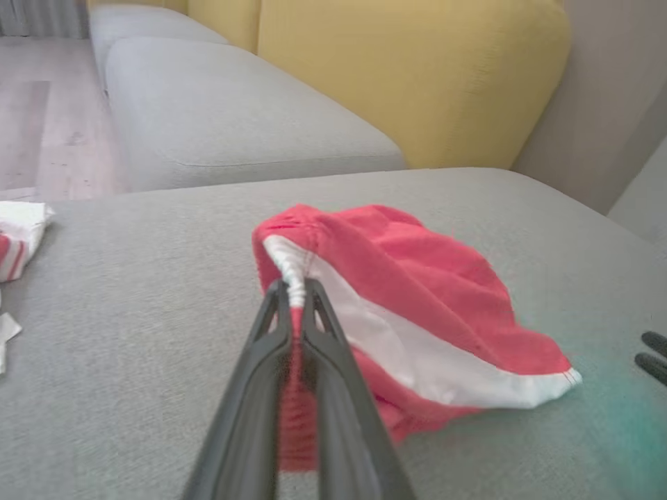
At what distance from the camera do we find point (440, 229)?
427 millimetres

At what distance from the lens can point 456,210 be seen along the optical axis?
484 mm

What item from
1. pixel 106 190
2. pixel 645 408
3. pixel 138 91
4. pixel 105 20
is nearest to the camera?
pixel 645 408

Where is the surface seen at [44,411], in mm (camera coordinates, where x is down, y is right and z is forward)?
(94, -167, 171)

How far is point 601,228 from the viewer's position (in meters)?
0.583

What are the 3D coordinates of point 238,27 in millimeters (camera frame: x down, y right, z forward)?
(-1041, -442, 1564)

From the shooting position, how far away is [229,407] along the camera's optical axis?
60 millimetres

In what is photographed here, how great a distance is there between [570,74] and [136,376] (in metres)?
1.052

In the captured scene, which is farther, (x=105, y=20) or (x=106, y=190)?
(x=105, y=20)

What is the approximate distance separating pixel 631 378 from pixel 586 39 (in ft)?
2.671

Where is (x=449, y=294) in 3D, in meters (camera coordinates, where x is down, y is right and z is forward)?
(0.030, 0.079, 0.240)

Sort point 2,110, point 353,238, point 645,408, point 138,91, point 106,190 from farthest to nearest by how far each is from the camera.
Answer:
point 2,110 > point 106,190 > point 138,91 > point 645,408 > point 353,238

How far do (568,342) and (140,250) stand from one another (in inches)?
16.00

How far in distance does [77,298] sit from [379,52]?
913mm

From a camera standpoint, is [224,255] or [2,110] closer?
[224,255]

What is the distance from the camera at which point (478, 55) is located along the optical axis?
709mm

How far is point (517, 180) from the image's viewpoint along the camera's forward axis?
2.237 ft

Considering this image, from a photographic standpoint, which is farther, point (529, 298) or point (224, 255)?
point (529, 298)

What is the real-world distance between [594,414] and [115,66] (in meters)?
1.347

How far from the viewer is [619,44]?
0.759 metres

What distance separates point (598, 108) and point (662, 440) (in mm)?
777

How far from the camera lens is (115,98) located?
0.965 meters

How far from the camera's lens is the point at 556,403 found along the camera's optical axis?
27.6 centimetres
